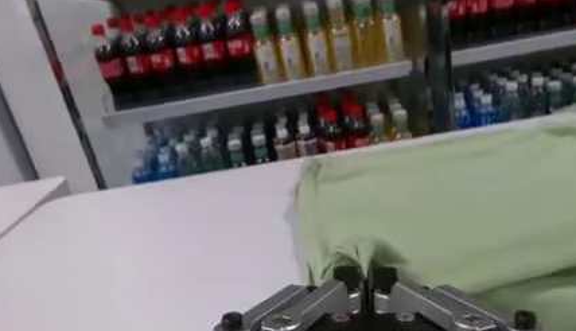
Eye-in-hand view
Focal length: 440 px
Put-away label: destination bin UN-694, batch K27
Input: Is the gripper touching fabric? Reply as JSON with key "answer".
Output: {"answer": "yes"}
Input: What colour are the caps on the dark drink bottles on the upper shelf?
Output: Red
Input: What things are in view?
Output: Gripper, cloth, white table, shelves, drink bottles
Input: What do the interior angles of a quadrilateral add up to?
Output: The interior angles of a quadrilateral add up to 360 degrees.
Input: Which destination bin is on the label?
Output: UN-694
Input: Is the bottle shelf seen at (311, 34) more distant from the camera than 10 ft? True or false?
Output: false
Input: Now determine: point (97, 37) or the table seen at (108, 275), which is farther from the camera?
Output: point (97, 37)
